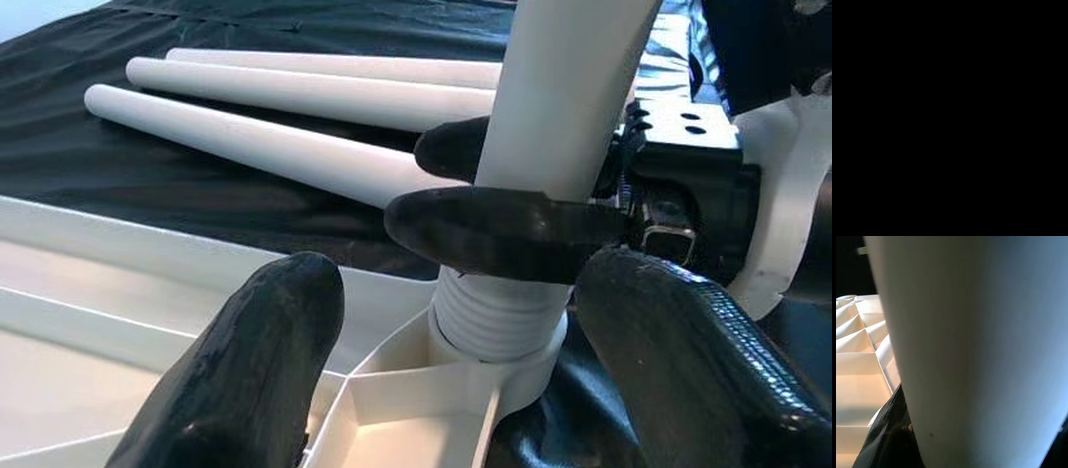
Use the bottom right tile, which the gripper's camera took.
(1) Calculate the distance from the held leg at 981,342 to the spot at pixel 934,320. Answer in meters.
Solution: 0.013 meters.
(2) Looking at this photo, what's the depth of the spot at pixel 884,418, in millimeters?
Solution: 63 millimeters.
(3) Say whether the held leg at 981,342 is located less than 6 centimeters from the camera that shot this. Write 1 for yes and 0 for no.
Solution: 1
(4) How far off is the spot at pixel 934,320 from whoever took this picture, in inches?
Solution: 1.9 inches.
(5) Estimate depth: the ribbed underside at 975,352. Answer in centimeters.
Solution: 4.9 centimeters.
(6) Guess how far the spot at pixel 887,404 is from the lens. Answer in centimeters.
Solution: 6.8 centimeters.
